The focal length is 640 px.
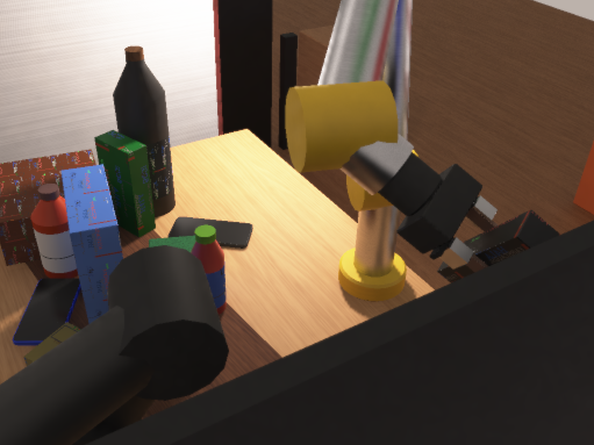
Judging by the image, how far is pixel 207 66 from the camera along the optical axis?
5.183 ft

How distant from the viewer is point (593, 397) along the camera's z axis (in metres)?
0.616

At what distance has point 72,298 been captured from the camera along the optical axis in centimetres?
100.1

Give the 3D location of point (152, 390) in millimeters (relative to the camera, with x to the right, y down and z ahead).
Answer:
(-133, 155, 589)

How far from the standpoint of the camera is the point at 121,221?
1159 millimetres

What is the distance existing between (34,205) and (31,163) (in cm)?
14.5

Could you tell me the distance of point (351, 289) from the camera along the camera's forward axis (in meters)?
1.027

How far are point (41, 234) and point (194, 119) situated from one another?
715 millimetres

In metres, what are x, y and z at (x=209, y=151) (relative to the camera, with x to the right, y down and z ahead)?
(-0.193, -0.158, 1.412)

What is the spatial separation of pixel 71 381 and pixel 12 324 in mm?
496

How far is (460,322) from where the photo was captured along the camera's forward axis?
15.44 inches

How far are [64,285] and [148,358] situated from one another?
0.521 metres

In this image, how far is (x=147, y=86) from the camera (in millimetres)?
1066

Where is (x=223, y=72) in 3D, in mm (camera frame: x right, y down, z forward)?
(-306, -629, 2662)

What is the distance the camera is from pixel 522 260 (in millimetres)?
422

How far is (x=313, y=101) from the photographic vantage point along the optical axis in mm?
595

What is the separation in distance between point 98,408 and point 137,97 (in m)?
0.645
